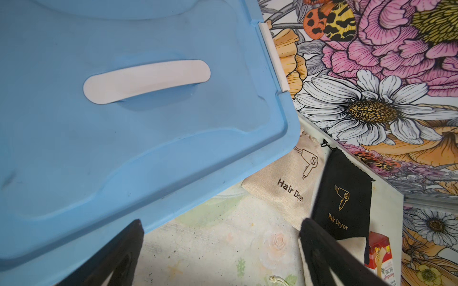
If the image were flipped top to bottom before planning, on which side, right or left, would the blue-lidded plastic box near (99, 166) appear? Left.
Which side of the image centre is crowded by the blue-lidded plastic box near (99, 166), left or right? Left.
